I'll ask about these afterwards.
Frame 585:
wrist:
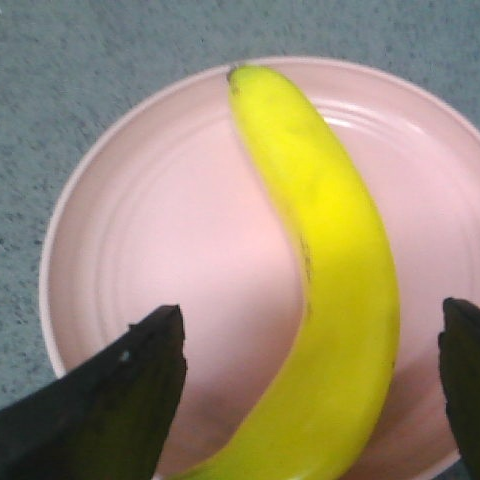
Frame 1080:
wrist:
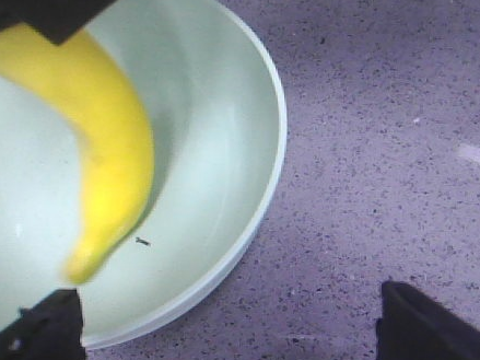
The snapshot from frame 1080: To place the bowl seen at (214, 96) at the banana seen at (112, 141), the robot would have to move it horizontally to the left in the image.
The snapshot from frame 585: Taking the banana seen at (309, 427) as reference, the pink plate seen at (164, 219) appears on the left side in the photo.
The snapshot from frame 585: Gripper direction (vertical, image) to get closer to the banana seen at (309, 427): down.
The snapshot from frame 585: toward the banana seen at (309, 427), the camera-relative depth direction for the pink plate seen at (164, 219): closer
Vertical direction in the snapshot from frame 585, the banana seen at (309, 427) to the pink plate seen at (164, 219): up.
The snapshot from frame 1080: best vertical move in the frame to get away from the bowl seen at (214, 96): down
